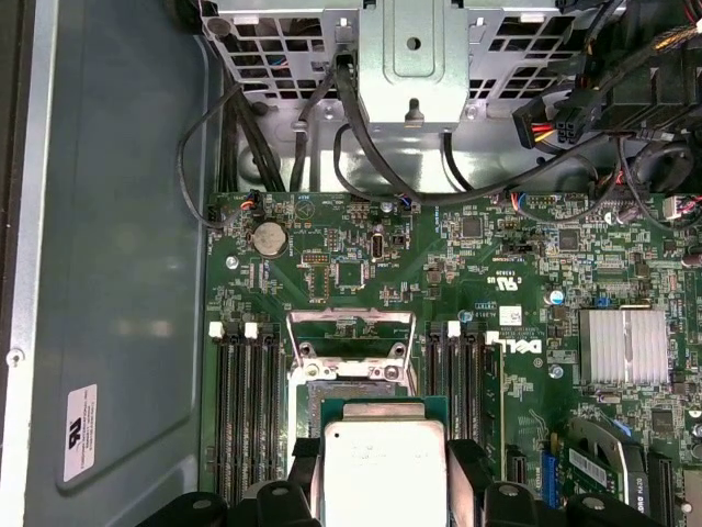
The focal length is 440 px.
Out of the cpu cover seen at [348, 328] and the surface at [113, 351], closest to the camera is the surface at [113, 351].
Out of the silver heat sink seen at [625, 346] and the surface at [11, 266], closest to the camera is the surface at [11, 266].
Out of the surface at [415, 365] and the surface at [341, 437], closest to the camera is the surface at [341, 437].
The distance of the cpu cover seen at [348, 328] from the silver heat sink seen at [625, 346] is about 6 inches.
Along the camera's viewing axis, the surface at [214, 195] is 11 inches out.
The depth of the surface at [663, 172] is 10 inches.
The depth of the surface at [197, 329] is 10 inches.
